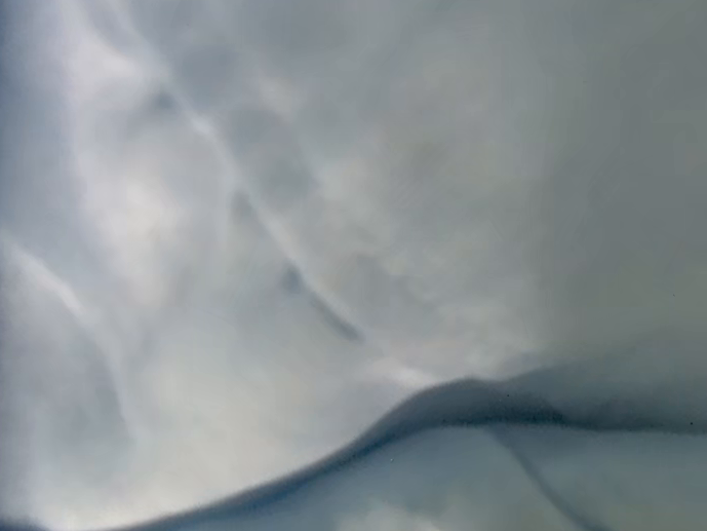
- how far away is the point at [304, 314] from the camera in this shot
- ~9.7 cm
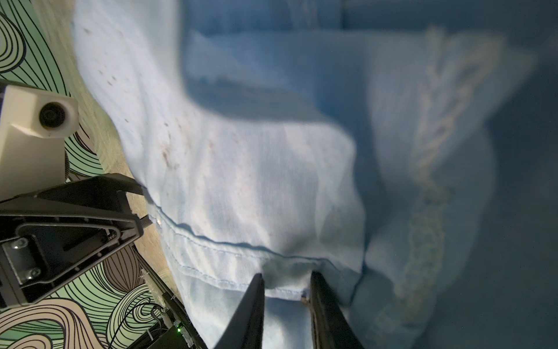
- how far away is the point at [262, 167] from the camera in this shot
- ~7.4 cm
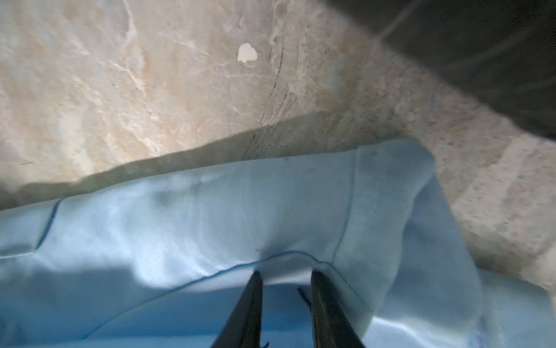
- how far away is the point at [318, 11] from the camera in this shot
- ~7.6 cm
